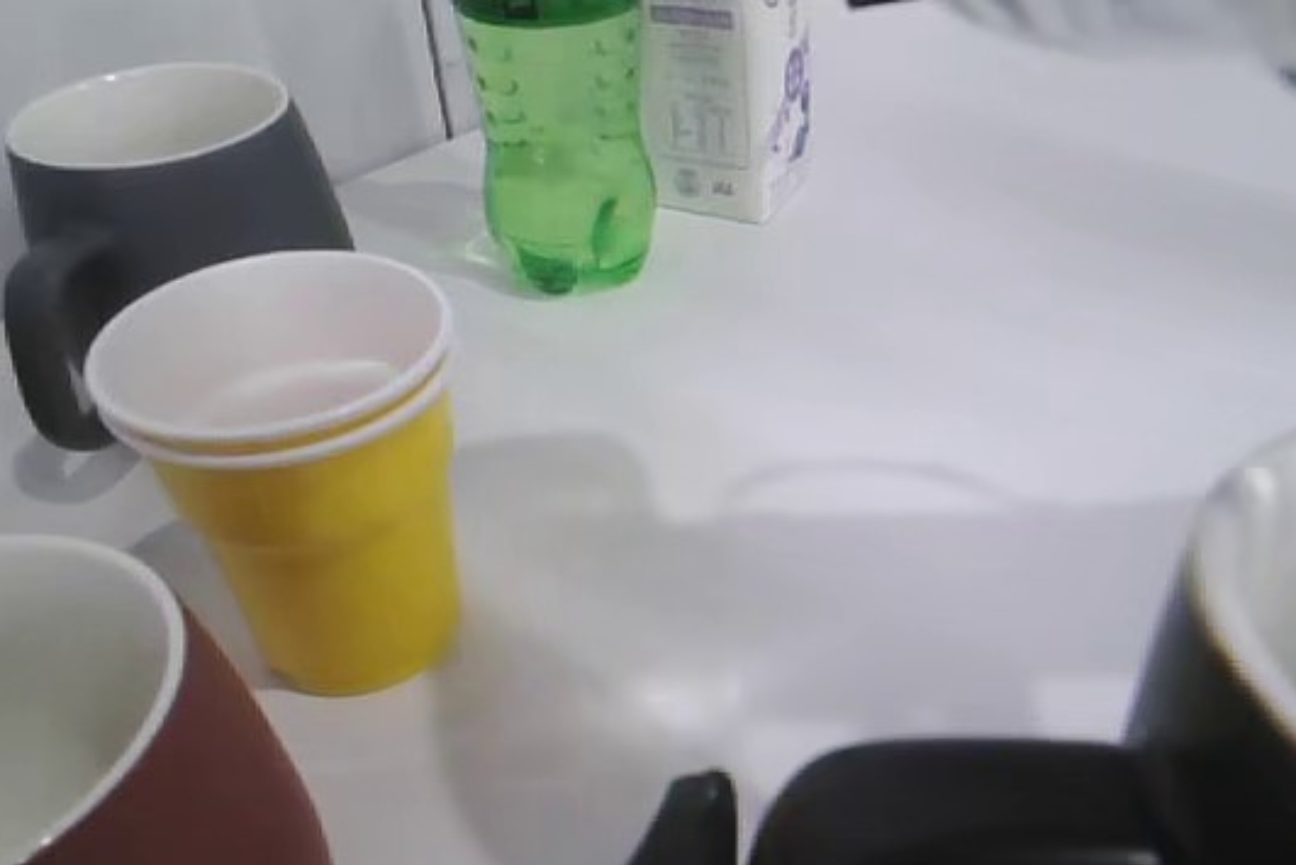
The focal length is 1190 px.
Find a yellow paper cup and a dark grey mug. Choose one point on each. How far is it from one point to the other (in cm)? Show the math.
Yellow paper cup: pixel (300, 473), depth ~ 23.0 cm
Dark grey mug: pixel (140, 208), depth ~ 32.0 cm
Offset across the image ~ 10.6 cm
Depth offset = 32.0 - 23.0 = 9.0 cm
Distance = sqrt(offset across the image**2 + depth offset**2) = sqrt(10.6**2 + 9.0**2) = 13.9 cm
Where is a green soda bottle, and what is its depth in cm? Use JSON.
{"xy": [556, 132], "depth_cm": 38.9}
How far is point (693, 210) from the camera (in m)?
0.474
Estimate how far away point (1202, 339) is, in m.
0.390
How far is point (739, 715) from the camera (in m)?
0.273
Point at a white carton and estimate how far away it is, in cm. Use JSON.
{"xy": [727, 98], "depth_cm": 43.8}
